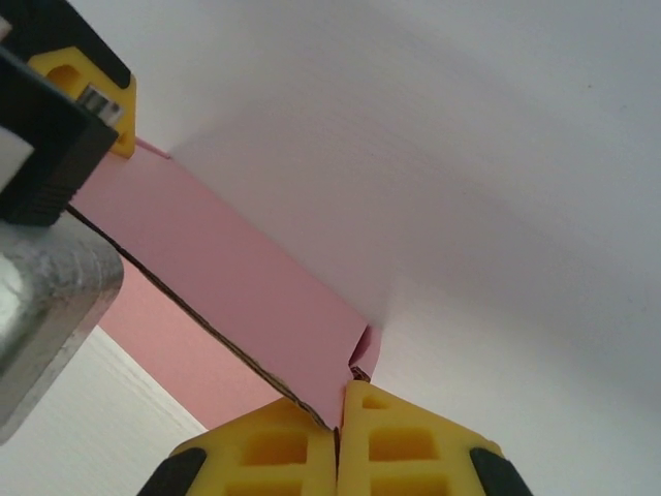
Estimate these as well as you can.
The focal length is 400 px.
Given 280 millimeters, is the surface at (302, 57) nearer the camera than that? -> yes
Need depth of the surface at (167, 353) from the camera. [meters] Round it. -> around 0.21 meters
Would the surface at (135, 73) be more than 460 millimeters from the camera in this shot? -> no
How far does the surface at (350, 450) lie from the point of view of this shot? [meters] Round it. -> around 0.06 meters
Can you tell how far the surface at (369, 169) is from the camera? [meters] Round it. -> around 0.21 meters
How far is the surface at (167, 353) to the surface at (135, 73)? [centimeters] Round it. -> around 16 centimeters
